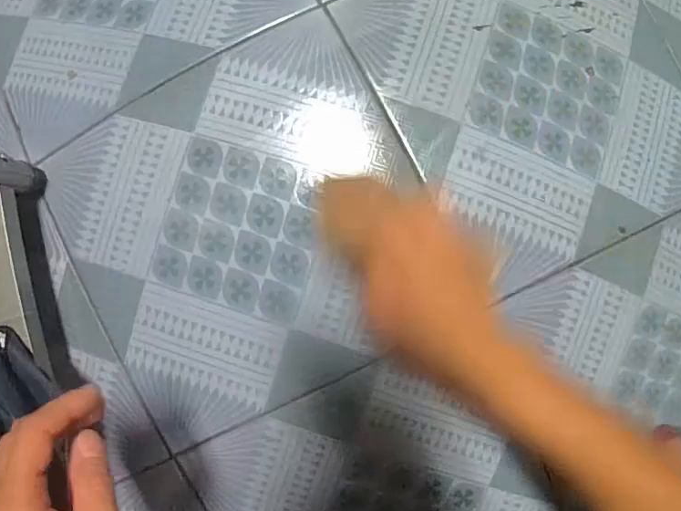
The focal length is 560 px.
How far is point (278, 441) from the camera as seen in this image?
1.572 ft

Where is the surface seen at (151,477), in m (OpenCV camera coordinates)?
(-0.179, 0.205, 0.479)

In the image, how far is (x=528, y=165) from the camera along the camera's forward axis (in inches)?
18.81

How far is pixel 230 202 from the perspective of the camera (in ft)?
1.574

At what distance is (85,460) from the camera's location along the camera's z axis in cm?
23.0

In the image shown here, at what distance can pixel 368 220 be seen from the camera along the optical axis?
363 millimetres

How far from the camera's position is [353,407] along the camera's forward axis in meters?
0.481

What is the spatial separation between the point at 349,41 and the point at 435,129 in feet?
0.360

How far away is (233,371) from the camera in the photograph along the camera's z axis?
480 mm

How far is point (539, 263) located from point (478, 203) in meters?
0.075

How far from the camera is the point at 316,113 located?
0.480 m

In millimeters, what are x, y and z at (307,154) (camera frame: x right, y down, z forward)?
(-28, -87, 479)

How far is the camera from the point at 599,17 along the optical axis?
479 millimetres

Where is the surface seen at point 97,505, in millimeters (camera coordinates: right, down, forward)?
(-111, 110, 219)
